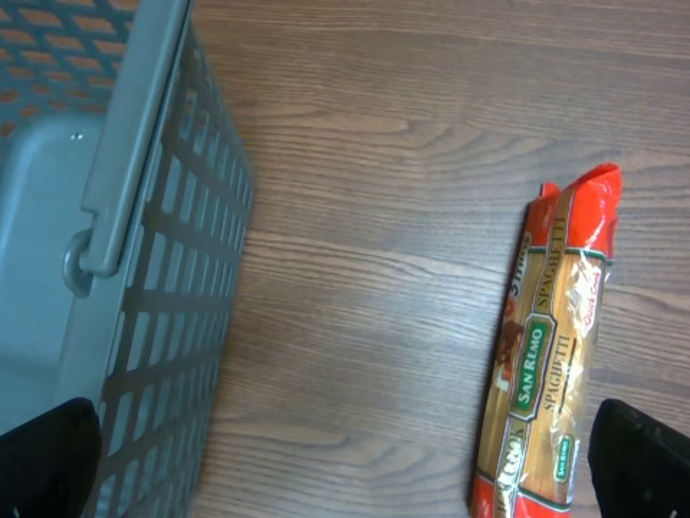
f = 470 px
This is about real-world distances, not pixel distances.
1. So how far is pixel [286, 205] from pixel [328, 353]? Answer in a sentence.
The distance of pixel [286, 205] from pixel [328, 353] is about 138 mm.
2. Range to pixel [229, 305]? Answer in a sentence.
The photo places pixel [229, 305] at a depth of 394 mm.
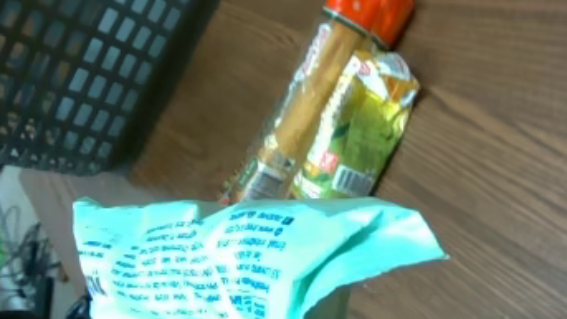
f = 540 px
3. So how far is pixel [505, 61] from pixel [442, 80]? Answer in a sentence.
The distance of pixel [505, 61] from pixel [442, 80] is about 49 mm.
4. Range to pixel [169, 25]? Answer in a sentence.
The photo places pixel [169, 25] at a depth of 641 mm.
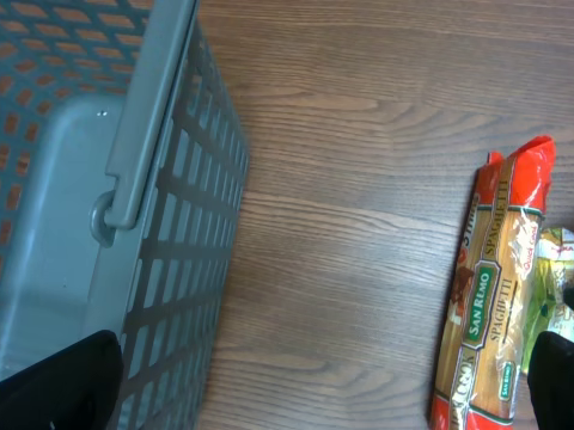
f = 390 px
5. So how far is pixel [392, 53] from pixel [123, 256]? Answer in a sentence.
The distance of pixel [392, 53] from pixel [123, 256] is about 375 mm.
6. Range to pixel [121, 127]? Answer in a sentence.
The photo places pixel [121, 127] at a depth of 174 mm.
